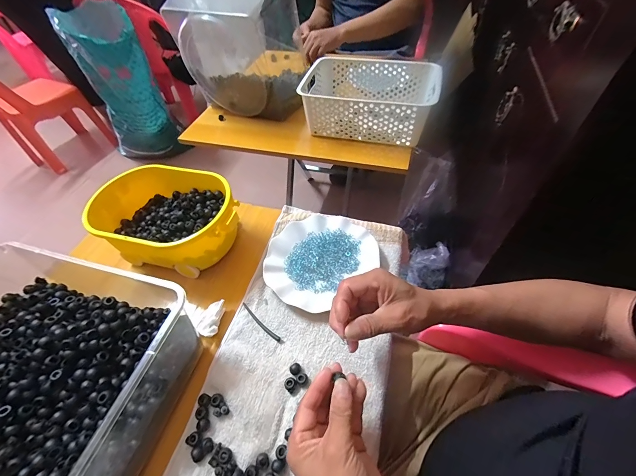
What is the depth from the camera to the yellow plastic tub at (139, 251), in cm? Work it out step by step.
Edge pixels: (81, 221), (239, 221)
Real span across the line of sight ≈ 27.3 cm
Apparent span = 239 - 81 = 158 px
Focal length ≈ 300 px
Distance = focal length × real span / apparent span = 300 × 27.3 / 158 = 51.8 cm
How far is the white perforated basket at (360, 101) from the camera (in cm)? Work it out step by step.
Edge pixels: (296, 89), (438, 101)
Real span across the line of sight ≈ 35.2 cm
Apparent span = √((438 - 296)² + (101 - 89)²) = 143 px
Distance = focal length × real span / apparent span = 300 × 35.2 / 143 = 73.8 cm
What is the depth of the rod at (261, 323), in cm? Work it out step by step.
Edge pixels: (242, 305), (281, 342)
Real span across the line of sight ≈ 8.0 cm
Apparent span = √((281 - 242)² + (342 - 305)²) = 54 px
Distance = focal length × real span / apparent span = 300 × 8.0 / 54 = 44.4 cm
